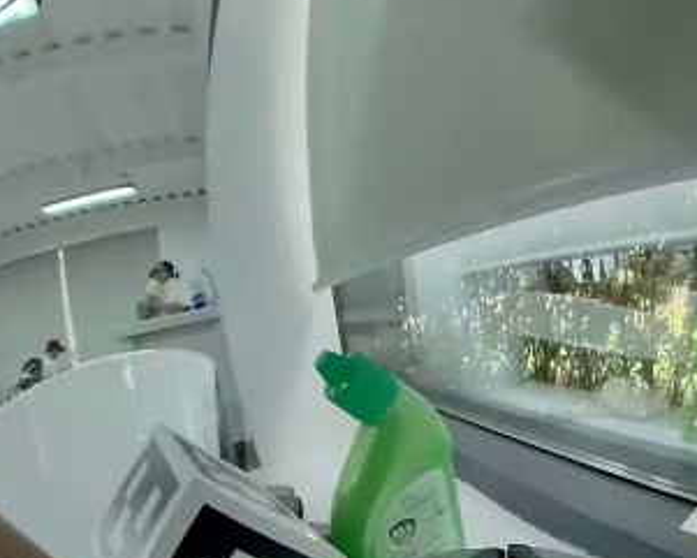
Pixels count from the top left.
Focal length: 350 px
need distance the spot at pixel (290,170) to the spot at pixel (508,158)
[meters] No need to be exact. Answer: 0.60 meters
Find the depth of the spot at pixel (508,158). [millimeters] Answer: 189 millimeters
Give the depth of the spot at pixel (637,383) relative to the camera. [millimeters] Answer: 334 millimeters
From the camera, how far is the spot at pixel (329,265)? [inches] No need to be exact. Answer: 23 inches
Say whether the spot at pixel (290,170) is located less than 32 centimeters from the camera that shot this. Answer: no
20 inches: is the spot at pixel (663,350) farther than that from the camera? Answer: no
